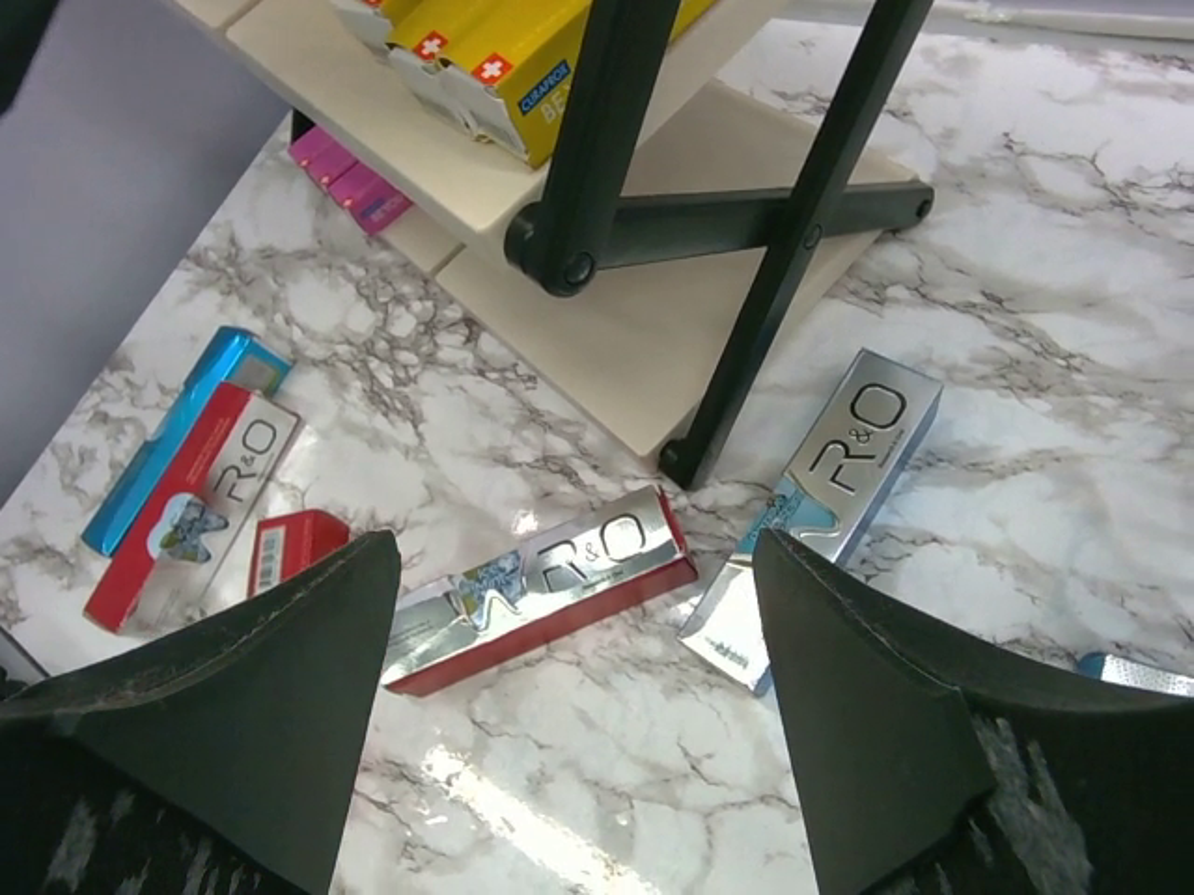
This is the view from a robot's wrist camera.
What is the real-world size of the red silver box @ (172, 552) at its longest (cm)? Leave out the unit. 16.7
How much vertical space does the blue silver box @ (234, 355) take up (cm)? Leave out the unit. 5.5
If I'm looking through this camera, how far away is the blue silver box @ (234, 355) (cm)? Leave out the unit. 54.5
